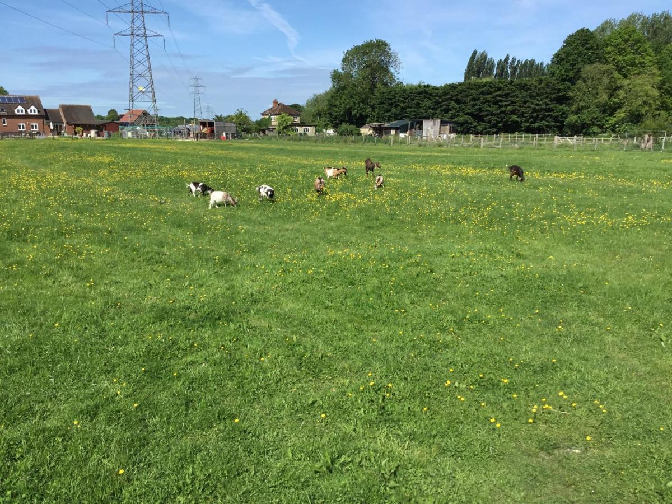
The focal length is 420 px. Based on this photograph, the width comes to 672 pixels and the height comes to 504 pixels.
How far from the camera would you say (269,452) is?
15.6ft

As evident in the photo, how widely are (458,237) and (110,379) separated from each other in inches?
413

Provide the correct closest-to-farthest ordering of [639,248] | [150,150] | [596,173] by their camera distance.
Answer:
[639,248] < [596,173] < [150,150]

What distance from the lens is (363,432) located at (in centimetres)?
512

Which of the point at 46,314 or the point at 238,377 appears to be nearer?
the point at 238,377

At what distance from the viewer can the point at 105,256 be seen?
10.9 metres

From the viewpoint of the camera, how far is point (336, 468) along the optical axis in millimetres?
4578

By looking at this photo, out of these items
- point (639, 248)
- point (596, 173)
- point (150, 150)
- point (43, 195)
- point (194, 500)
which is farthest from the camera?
point (150, 150)

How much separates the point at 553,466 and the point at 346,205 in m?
13.5

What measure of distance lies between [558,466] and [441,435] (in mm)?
1258

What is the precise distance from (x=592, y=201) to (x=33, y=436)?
62.1 feet

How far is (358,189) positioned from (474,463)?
56.2 ft

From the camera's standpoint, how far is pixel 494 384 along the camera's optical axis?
19.9ft

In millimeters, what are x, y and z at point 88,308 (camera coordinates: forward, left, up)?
(7891, 4644, -1055)

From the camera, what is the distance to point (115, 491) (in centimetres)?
420

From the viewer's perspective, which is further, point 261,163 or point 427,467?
point 261,163

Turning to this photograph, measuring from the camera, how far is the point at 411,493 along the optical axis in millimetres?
4289

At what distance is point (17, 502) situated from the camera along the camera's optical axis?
4.02m

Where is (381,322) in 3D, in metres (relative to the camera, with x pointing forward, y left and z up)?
(7.82, -0.85, -1.32)

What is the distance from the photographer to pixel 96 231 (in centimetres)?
1308

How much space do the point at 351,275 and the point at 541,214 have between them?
9242mm

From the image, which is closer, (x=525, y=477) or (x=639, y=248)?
(x=525, y=477)

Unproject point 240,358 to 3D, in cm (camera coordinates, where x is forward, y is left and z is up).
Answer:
(659, 149, -167)
